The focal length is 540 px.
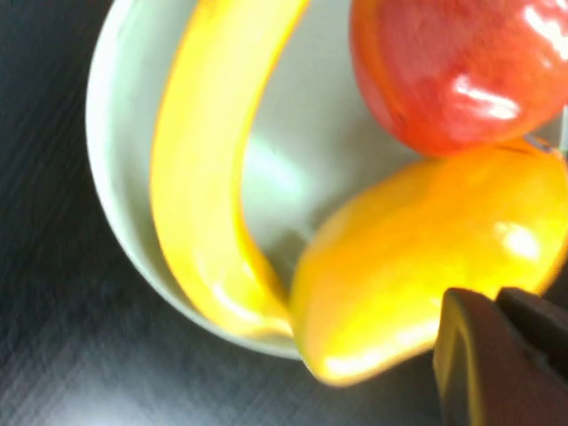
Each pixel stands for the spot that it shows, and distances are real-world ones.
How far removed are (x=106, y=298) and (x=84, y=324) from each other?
1.7 centimetres

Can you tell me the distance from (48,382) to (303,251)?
5.32 inches

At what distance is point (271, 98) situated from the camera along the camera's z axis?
0.221m

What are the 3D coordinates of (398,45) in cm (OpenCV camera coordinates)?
(3.4, -5.2, 15.8)

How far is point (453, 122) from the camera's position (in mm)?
166

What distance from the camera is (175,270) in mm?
212

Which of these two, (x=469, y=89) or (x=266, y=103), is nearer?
(x=469, y=89)

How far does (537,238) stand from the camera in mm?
181

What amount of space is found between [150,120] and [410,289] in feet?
0.402

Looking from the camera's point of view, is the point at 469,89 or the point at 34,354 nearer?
the point at 469,89

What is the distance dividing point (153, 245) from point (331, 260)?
7.5 cm

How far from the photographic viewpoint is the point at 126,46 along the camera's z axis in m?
0.205

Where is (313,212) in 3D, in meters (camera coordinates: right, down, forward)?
(0.014, -0.005, 0.232)

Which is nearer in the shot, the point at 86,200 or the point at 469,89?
the point at 469,89

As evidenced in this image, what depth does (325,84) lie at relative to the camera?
0.721 feet

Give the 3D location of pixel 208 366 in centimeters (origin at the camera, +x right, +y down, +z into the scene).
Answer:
(-3.4, 6.6, 25.3)

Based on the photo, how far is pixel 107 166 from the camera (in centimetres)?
21.5

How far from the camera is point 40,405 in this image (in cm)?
25.7

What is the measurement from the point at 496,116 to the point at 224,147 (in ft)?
0.296

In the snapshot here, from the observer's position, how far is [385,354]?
0.198 meters

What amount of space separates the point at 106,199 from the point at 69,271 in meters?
0.044
